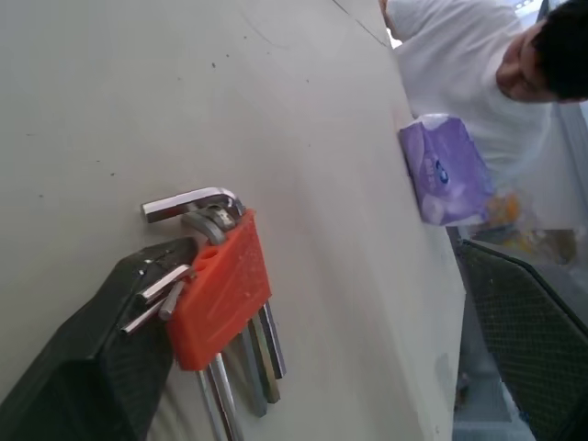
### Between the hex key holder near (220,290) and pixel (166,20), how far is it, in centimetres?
10.1 cm

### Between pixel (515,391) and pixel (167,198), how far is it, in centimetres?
9.4 cm

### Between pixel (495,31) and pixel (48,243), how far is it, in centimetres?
99.3 cm

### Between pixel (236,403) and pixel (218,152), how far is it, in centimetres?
8.3 cm

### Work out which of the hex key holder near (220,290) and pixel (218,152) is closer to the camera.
That's the hex key holder near (220,290).

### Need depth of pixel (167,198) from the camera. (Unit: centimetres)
Depth: 9.8 cm.

